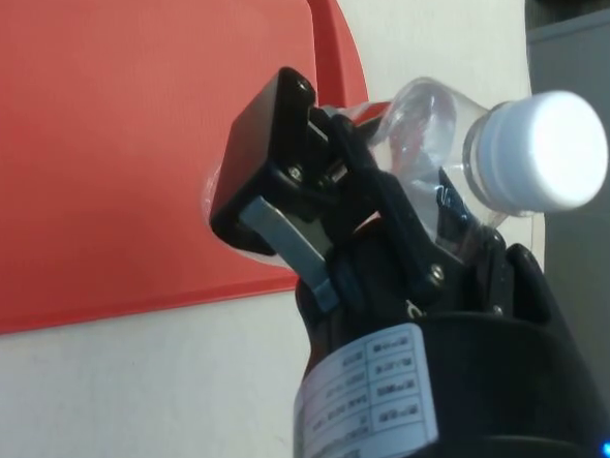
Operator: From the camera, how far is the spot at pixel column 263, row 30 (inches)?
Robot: 21 inches
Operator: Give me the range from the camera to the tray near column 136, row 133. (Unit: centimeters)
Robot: 50 centimeters
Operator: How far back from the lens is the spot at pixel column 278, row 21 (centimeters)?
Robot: 52 centimeters
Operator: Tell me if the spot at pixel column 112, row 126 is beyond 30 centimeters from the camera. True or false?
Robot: true
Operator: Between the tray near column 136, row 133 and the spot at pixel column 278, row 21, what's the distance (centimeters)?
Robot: 15 centimeters
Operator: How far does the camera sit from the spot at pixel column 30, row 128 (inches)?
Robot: 19 inches
